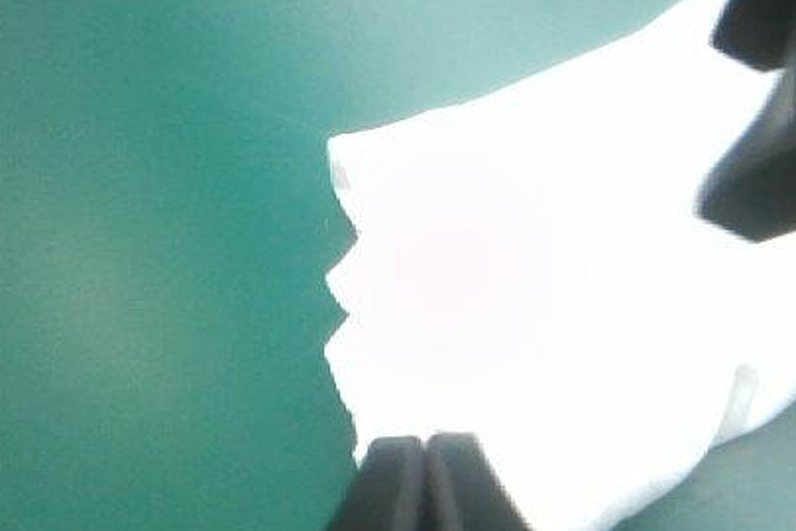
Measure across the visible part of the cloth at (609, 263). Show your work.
Physical size ≈ 17.8 cm
Endpoints: (500, 90), (721, 439)
Apparent size = √((721 − 500)² + (439 − 90)²) = 413 px
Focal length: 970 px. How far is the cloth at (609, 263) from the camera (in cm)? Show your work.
Depth = focal length × physical size ÷ apparent size = 970 × 17.8 ÷ 413 = 41.8 cm
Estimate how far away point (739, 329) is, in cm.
38.9
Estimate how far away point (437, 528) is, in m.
0.094
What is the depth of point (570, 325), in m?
0.402
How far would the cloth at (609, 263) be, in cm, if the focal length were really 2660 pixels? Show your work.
Depth = focal length × physical size ÷ apparent size = 2660 × 17.8 ÷ 413 = 114.6 cm
